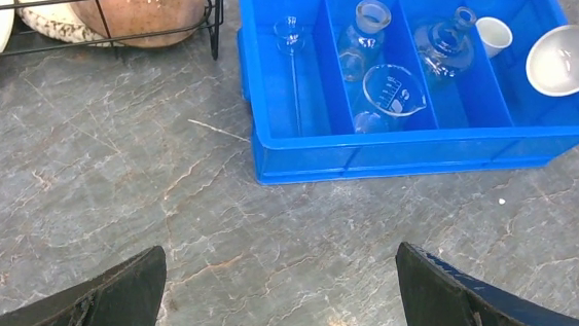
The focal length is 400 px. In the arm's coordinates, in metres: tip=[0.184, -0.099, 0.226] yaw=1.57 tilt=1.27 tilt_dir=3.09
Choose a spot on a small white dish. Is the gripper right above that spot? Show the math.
Small white dish: at (559, 69)
Where the gripper would land: (246, 319)
Error right in the image ~ 0.301 m
Error up in the image ~ 0.236 m
Image right, in the arm's axes = (cos(yaw), sin(yaw)) = (cos(1.57), sin(1.57)) = (0.001, 1.000)
Image up, in the arm's axes = (-sin(yaw), cos(yaw)) = (-1.000, 0.001)
Move = error right * image right + error up * image up = 0.301 * (0.001, 1.000) + 0.236 * (-1.000, 0.001) = (-0.236, 0.301) m
Target = tip + move = (0.184, -0.099) + (-0.236, 0.301) = (-0.052, 0.202) m
Length of the move = sqrt((-0.236)**2 + 0.301**2) = 0.382 m
Lined up (within 0.02 m)? 0.382 >= 0.02, so no
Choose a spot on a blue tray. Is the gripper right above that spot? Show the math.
Blue tray: at (463, 120)
Where the gripper would land: (246, 319)
Error right in the image ~ 0.239 m
Error up in the image ~ 0.221 m
Image right, in the arm's axes = (cos(yaw), sin(yaw)) = (cos(1.57), sin(1.57)) = (0.001, 1.000)
Image up, in the arm's axes = (-sin(yaw), cos(yaw)) = (-1.000, 0.001)
Move = error right * image right + error up * image up = 0.239 * (0.001, 1.000) + 0.221 * (-1.000, 0.001) = (-0.221, 0.239) m
Target = tip + move = (0.184, -0.099) + (-0.221, 0.239) = (-0.037, 0.140) m
Length of the move = sqrt((-0.221)**2 + 0.239**2) = 0.326 m
Lined up (within 0.02 m)? 0.326 >= 0.02, so no
